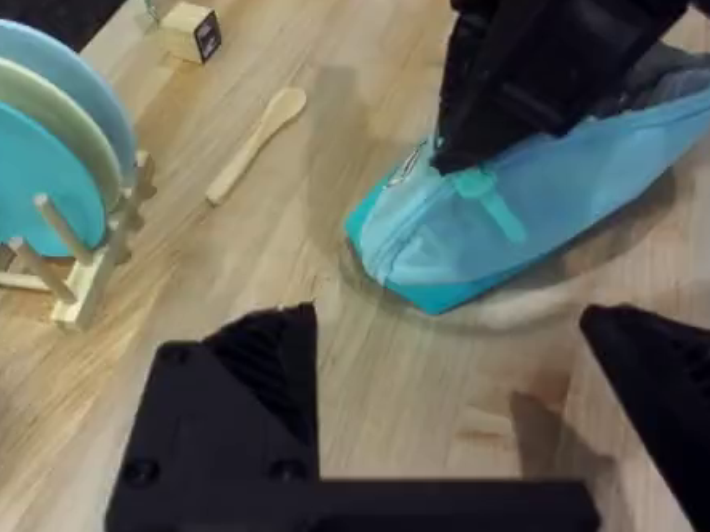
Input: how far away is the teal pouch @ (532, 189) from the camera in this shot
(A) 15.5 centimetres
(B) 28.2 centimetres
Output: B
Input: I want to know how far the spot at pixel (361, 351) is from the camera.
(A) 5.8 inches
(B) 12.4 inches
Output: B
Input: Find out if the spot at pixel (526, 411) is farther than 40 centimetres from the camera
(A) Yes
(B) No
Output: B
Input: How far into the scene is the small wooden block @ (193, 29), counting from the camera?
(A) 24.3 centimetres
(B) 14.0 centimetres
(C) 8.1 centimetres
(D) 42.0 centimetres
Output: D
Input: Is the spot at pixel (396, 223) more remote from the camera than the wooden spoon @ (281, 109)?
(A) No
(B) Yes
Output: A
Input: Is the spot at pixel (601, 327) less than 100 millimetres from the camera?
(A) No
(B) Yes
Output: A
